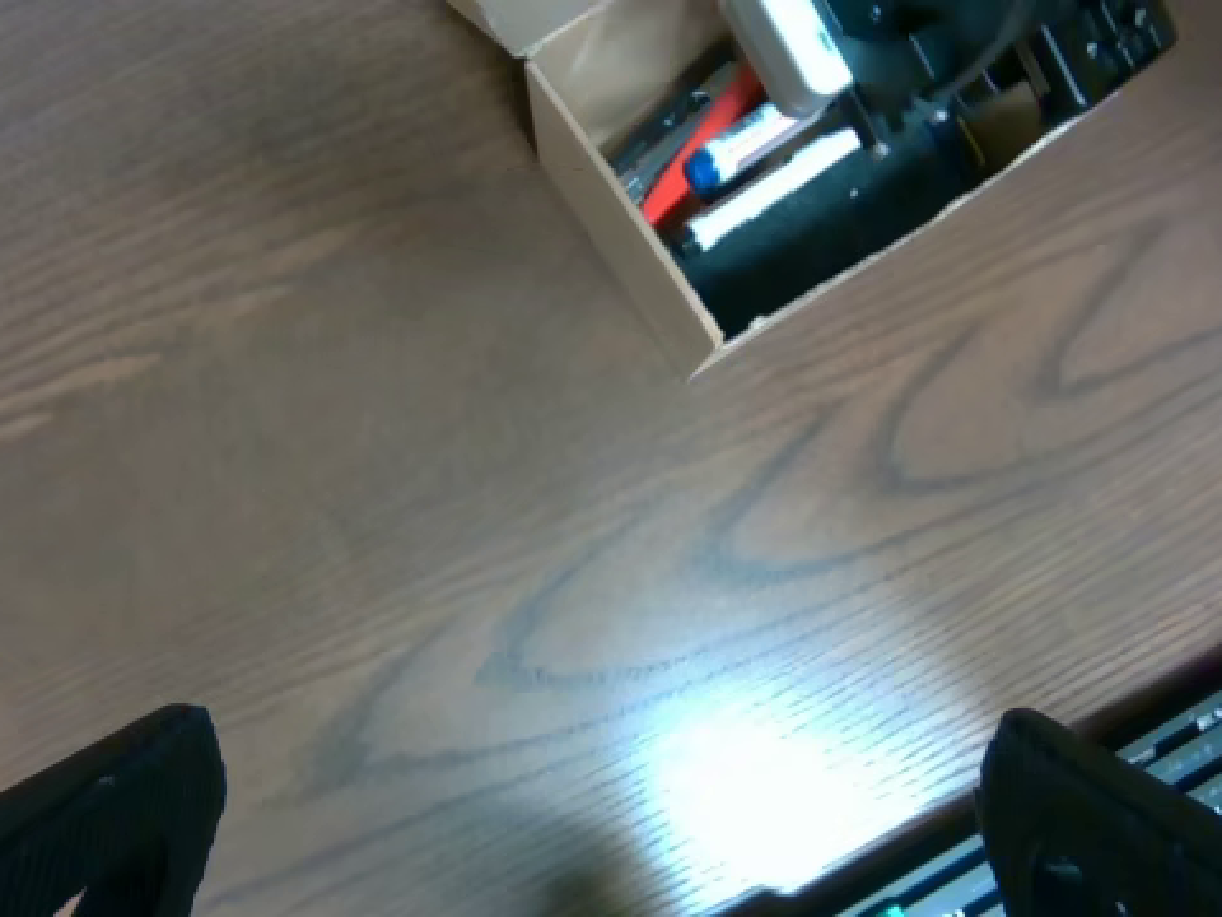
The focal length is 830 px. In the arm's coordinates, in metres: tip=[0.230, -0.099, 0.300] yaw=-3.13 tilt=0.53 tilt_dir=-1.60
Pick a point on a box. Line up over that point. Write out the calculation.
Box: at (607, 49)
Going straight down, the gripper lands at: (575, 575)
Gap right in the image ≈ 0.011 m
Gap up in the image ≈ 0.224 m
Image right, in the arm's axes = (cos(yaw), sin(yaw)) = (cos(-3.13), sin(-3.13)) = (-1.000, -0.012)
Image up, in the arm's axes = (-sin(yaw), cos(yaw)) = (0.012, -1.000)
Move = gap right × image right + gap up × image up = 0.011 × (-1.000, -0.012) + 0.224 × (0.012, -1.000) = (-0.008, -0.224) m
Target = tip + move = (0.230, -0.099) + (-0.008, -0.224) = (0.222, -0.323) m
Length of the move = √((-0.008)² + (-0.224)²) = 0.224 m
Already lined up (within 0.02 m)? 0.224 ≥ 0.02, so no
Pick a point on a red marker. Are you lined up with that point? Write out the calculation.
Red marker: at (670, 179)
Going straight down, the gripper lands at: (575, 575)
Gap right in the image ≈ 0.043 m
Gap up in the image ≈ 0.190 m
Image right, in the arm's axes = (cos(yaw), sin(yaw)) = (cos(-3.13), sin(-3.13)) = (-1.000, -0.012)
Image up, in the arm's axes = (-sin(yaw), cos(yaw)) = (0.012, -1.000)
Move = gap right × image right + gap up × image up = 0.043 × (-1.000, -0.012) + 0.190 × (0.012, -1.000) = (-0.041, -0.191) m
Target = tip + move = (0.230, -0.099) + (-0.041, -0.191) = (0.189, -0.290) m
Length of the move = √((-0.041)² + (-0.191)²) = 0.195 m
Lined up (within 0.02 m)? 0.195 ≥ 0.02, so no
